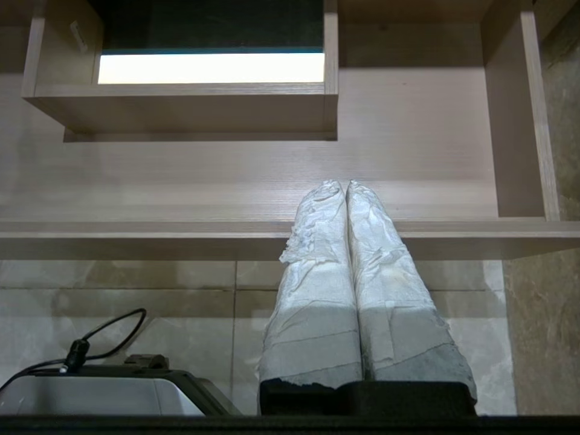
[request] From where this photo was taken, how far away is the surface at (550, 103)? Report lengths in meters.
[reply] It's roughly 0.644 m from the lens.
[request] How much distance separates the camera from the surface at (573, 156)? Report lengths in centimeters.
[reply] I'd say 58.9 cm.
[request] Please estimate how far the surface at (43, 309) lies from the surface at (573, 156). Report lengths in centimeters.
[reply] My estimate is 106.0 cm.
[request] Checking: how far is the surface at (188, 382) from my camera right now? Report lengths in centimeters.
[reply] Around 59.8 cm.
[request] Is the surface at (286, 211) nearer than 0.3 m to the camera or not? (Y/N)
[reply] N
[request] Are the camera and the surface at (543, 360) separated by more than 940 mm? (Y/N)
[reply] N
